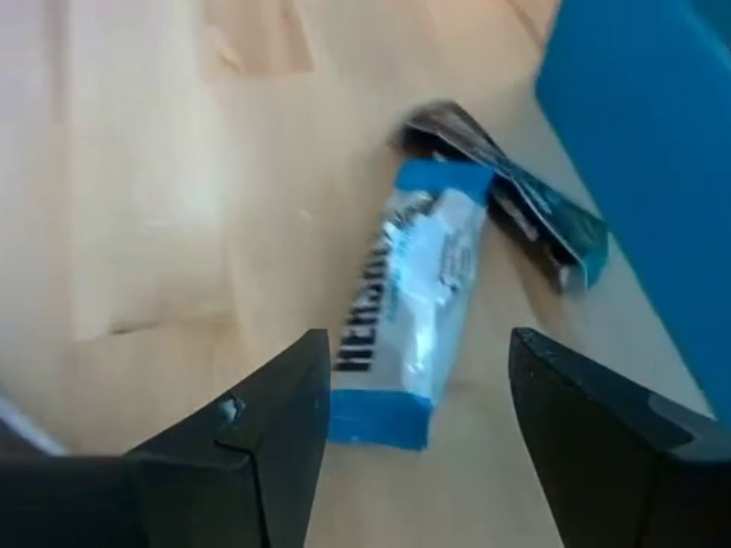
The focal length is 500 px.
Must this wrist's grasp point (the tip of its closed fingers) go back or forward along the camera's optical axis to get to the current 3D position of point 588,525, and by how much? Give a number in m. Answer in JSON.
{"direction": "back", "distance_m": 0.033}

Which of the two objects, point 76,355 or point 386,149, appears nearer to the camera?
point 76,355

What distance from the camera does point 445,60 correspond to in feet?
0.665

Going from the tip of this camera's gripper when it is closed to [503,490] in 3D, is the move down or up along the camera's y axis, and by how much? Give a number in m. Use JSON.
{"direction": "down", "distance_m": 0.039}

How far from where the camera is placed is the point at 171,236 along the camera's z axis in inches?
6.01

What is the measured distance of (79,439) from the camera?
124 mm

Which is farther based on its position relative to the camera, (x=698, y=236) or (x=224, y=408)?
(x=698, y=236)

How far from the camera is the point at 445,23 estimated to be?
0.701 feet

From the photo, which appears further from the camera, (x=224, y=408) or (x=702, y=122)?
(x=702, y=122)

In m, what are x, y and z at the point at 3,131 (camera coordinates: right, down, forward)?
(-0.117, -0.046, 0.163)

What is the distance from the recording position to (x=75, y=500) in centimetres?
3.5

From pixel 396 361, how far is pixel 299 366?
0.138 feet

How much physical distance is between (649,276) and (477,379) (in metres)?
0.069

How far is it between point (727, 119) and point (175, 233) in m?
0.152

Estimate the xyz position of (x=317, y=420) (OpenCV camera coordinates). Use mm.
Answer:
(-8, 26, 88)

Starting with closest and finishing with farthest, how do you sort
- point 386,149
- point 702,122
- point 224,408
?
1. point 224,408
2. point 702,122
3. point 386,149

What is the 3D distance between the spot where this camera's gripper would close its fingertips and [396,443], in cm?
2.7

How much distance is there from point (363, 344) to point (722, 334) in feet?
0.328

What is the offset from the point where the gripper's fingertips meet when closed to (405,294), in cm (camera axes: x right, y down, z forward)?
(-0.4, -1.2, 2.3)

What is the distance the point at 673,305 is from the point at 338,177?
11.4 centimetres

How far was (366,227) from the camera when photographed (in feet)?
0.529

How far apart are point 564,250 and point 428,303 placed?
0.048 m

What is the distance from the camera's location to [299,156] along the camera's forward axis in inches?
6.76

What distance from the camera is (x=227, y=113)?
0.177 metres

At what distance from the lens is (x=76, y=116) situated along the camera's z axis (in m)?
0.170

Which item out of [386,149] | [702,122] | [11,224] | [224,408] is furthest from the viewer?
[386,149]

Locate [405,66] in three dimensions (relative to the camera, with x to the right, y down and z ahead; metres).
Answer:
(0.016, -0.084, 0.199)
